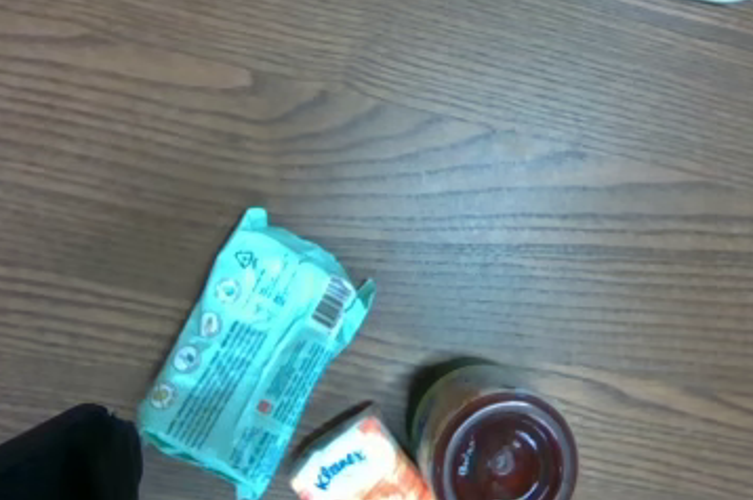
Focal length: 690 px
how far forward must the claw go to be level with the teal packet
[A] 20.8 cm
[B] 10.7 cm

A

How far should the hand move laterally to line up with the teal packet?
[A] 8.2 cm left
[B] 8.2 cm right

A

